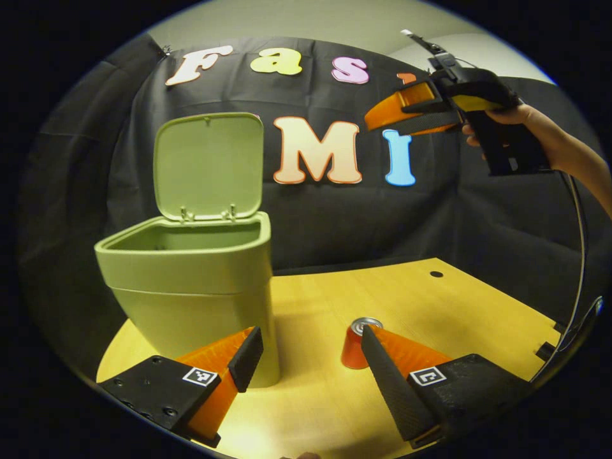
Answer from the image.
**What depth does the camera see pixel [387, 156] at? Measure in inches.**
28.3

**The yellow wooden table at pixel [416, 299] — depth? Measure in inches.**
18.4

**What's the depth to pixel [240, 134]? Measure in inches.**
10.6

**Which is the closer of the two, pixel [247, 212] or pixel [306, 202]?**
pixel [247, 212]

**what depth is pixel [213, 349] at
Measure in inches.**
3.7

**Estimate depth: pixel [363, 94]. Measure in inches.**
25.3

